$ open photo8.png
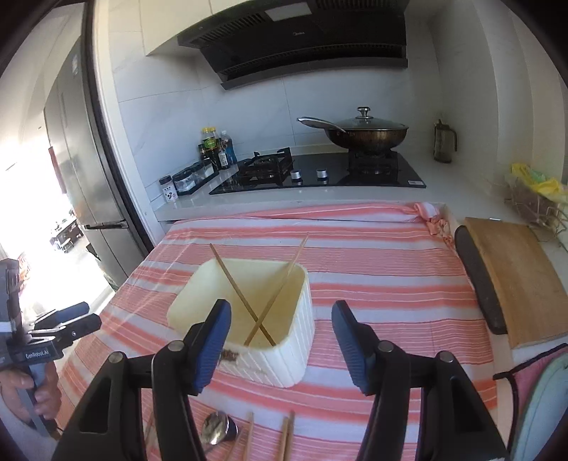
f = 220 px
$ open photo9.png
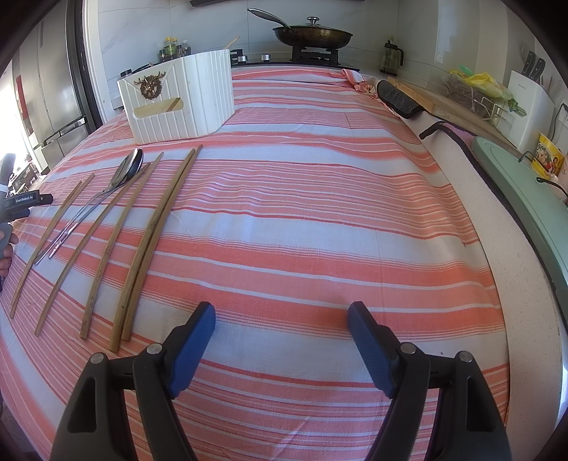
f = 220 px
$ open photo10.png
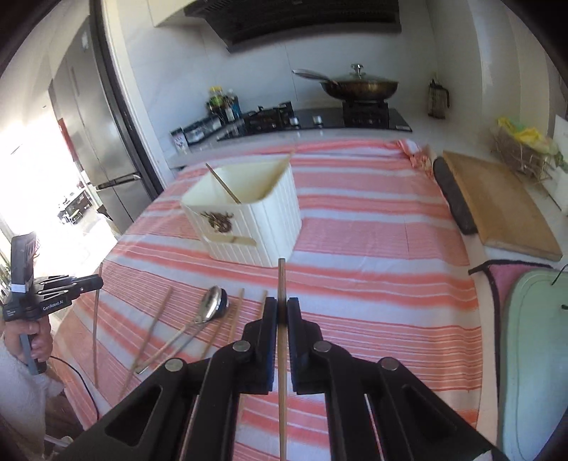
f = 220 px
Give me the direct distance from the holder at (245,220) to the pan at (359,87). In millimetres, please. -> 668 mm
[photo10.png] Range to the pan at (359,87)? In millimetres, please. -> 571 mm
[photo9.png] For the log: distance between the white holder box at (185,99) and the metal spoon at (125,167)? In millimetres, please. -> 117 mm
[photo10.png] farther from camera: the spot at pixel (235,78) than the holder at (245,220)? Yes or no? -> yes
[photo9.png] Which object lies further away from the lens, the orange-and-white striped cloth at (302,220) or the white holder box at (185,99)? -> the white holder box
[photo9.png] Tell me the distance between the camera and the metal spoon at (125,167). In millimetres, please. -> 203 mm
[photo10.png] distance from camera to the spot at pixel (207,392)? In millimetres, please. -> 49 mm
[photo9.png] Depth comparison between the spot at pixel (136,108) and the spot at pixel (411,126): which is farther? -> the spot at pixel (411,126)
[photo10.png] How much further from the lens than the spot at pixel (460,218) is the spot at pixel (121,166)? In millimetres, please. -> 623 mm
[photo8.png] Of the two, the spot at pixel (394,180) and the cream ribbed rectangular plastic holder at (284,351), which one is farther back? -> the spot at pixel (394,180)
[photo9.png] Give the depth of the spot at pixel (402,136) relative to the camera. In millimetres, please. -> 266 mm
